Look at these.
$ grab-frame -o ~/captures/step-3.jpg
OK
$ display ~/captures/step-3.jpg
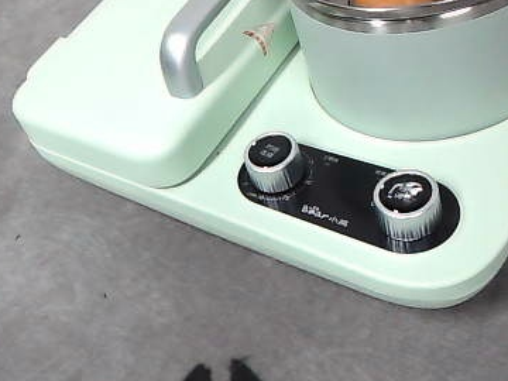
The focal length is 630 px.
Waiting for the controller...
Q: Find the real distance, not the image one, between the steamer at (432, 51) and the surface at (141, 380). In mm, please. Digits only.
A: 253
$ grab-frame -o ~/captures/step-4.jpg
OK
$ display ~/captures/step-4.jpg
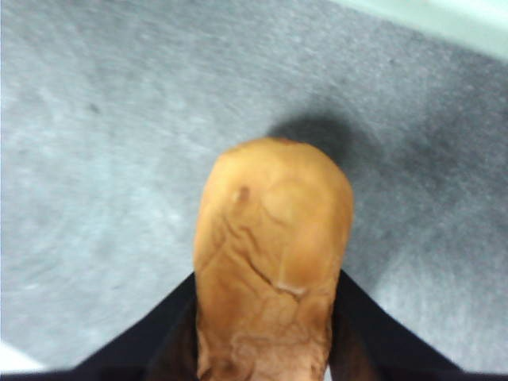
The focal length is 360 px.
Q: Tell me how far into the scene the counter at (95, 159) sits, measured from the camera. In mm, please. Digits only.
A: 161
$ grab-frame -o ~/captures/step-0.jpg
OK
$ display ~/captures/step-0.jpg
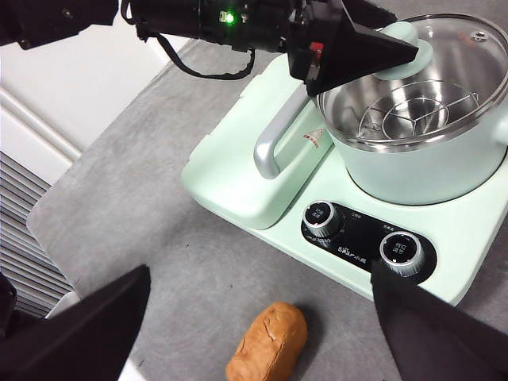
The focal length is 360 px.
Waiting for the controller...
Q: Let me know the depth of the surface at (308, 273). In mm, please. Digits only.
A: 409
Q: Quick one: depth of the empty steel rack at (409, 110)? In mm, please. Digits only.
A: 334
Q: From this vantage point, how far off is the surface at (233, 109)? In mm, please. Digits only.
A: 510
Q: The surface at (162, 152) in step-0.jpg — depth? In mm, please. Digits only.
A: 704
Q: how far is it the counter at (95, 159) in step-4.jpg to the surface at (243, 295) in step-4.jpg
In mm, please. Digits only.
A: 106
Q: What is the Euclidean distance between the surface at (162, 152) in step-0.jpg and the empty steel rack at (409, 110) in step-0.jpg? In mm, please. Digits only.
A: 496
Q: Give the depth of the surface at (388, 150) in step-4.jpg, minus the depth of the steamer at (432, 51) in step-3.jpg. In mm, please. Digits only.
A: -203
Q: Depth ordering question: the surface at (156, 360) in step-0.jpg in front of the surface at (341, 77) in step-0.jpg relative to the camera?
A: No.
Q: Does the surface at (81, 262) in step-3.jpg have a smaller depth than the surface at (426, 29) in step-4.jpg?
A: No.
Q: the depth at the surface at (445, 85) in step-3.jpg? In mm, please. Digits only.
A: 348
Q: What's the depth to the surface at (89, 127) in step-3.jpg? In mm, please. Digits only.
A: 420
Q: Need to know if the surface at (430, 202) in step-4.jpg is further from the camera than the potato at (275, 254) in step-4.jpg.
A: Yes.
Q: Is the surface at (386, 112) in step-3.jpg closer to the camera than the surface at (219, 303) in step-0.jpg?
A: Yes.
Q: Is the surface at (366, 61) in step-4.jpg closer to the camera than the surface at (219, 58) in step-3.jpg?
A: Yes.
